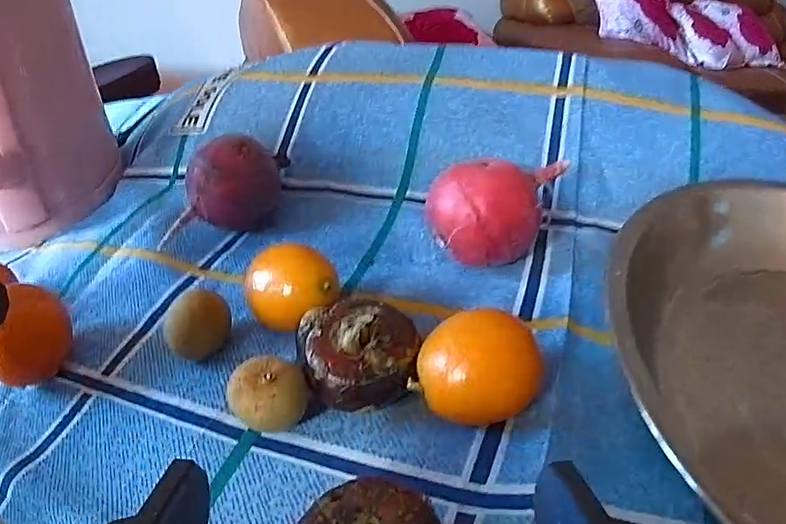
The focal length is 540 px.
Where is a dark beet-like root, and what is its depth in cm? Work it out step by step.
Position in the image: (234, 182)
Edges: (221, 229), (244, 134)
Size in the image = sqrt((244 - 221)^2 + (229 - 134)^2) = 98 px
True size: about 5.1 cm
Distance = focal length * true size / size in the image = 540 * 5.1 / 98 = 28.1 cm
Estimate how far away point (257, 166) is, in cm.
26.0
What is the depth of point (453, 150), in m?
0.282
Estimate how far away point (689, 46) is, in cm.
179.1
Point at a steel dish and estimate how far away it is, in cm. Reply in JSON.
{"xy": [652, 284], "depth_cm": 19.2}
